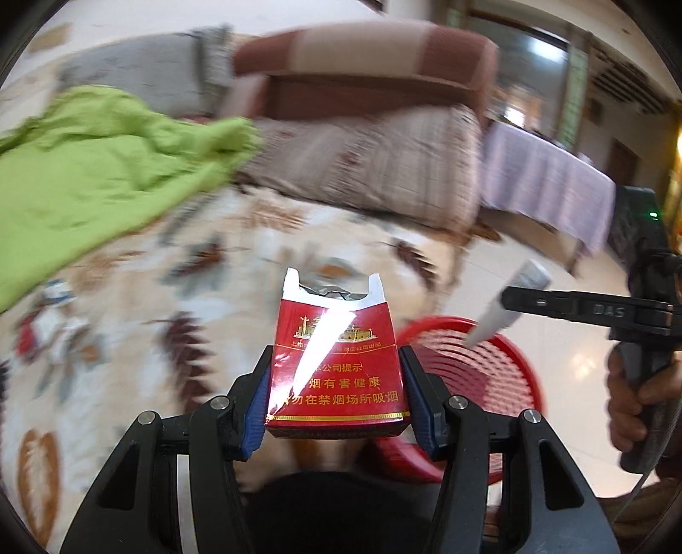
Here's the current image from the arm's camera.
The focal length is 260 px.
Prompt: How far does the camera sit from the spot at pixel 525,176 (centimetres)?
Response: 127.7 cm.

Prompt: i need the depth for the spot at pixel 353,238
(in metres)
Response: 0.443 m.

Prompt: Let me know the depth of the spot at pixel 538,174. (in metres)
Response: 1.216 m.

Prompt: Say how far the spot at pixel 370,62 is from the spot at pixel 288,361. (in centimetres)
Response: 75.2 cm.

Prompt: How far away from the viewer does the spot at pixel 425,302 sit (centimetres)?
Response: 36.9 cm.

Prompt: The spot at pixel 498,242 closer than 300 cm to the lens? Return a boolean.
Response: True

